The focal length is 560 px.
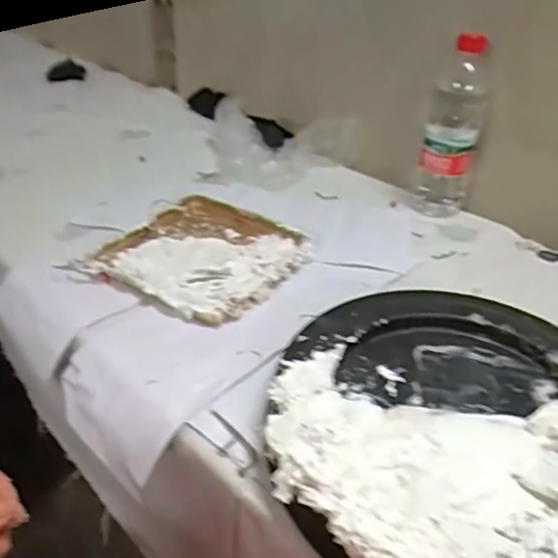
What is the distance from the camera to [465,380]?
0.452 metres

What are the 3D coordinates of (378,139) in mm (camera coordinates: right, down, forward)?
(165, -230, 924)

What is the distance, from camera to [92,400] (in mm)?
479

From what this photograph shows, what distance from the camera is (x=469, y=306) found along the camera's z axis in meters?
0.505

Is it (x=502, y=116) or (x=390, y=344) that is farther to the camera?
(x=502, y=116)

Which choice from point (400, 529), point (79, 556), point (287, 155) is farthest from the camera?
point (79, 556)

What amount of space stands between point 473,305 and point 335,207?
31.2 centimetres

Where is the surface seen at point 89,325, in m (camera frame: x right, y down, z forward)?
(-0.181, 0.045, 0.533)

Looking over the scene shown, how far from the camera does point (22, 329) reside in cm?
57.7

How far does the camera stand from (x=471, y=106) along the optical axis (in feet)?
2.290

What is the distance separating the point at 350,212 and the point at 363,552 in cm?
52.0

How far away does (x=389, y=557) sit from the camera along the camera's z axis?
1.018 feet

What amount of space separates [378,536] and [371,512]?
1.3cm

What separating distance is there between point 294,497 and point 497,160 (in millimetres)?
539

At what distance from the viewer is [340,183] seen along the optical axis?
31.58 inches

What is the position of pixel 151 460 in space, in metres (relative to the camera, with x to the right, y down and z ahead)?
(-0.097, 0.139, 0.426)

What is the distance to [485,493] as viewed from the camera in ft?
1.172

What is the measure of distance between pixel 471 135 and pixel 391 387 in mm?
400

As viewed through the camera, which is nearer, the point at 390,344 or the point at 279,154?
the point at 390,344

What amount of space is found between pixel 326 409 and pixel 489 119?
1.592 feet

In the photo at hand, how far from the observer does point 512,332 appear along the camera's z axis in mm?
481

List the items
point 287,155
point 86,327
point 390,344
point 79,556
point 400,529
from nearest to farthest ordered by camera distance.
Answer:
point 400,529 < point 390,344 < point 86,327 < point 287,155 < point 79,556

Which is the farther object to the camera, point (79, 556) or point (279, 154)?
point (79, 556)
